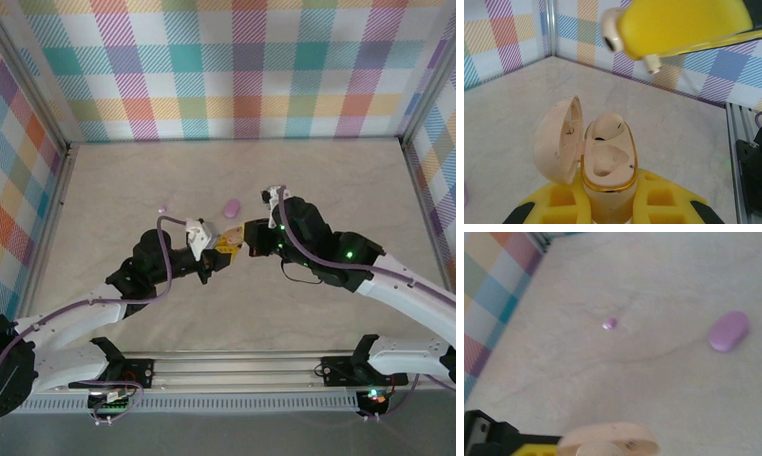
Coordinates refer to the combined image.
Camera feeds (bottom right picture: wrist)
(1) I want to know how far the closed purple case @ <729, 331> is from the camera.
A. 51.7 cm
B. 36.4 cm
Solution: B
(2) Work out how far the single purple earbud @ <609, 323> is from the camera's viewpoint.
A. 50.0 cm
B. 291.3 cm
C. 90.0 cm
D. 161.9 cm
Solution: A
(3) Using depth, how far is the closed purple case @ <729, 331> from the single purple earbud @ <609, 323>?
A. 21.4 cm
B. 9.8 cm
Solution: A
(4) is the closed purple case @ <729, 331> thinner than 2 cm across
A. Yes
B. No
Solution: B
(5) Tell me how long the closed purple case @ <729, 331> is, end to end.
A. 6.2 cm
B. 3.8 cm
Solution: A
